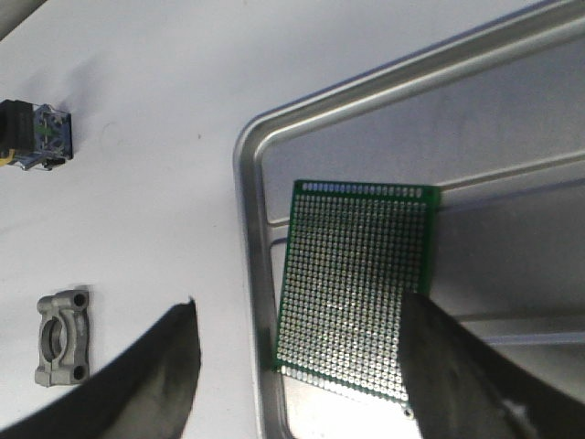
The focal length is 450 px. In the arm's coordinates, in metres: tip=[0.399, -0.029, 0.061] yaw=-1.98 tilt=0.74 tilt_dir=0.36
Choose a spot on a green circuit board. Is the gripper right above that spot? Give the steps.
Green circuit board: pixel (360, 242)
Going straight down, the gripper lands at: (383, 315)
Error right in the image ≈ -0.007 m
Error up in the image ≈ 0.026 m
Image right, in the arm's axes = (cos(yaw), sin(yaw)) = (cos(-1.98), sin(-1.98)) = (-0.398, -0.917)
Image up, in the arm's axes = (-sin(yaw), cos(yaw)) = (0.917, -0.398)
Move = error right × image right + error up × image up = -0.007 × (-0.398, -0.917) + 0.026 × (0.917, -0.398) = (0.027, -0.004) m
Goal = tip + move = (0.399, -0.029) + (0.027, -0.004) = (0.426, -0.033) m
Distance to move = √(0.027² + (-0.004)²) = 0.027 m
Lined up (within 0.02 m)? 0.027 ≥ 0.02, so no
